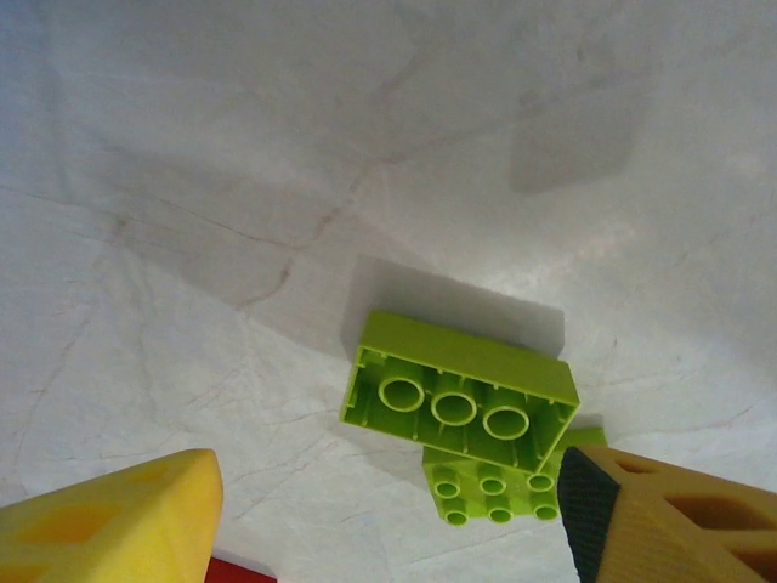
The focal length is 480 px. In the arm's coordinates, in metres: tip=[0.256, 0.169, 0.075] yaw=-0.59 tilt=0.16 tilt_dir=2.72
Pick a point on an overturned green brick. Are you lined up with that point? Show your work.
Overturned green brick: at (454, 388)
Spot straight below the gripper: (415, 339)
Error right in the image ≈ 0.012 m
Error up in the image ≈ -0.014 m
Image right, in the arm's axes = (cos(yaw), sin(yaw)) = (cos(-0.59), sin(-0.59)) = (0.831, -0.556)
Image up, in the arm's axes = (-sin(yaw), cos(yaw)) = (0.556, 0.831)
Move = error right × image right + error up × image up = 0.012 × (0.831, -0.556) + (-0.014) × (0.556, 0.831) = (0.002, -0.018) m
Target = tip + move = (0.256, 0.169) + (0.002, -0.018) = (0.258, 0.151) m
Distance to move = √(0.002² + (-0.018)²) = 0.018 m
Lined up (within 0.02 m)? 0.018 < 0.02, so yes
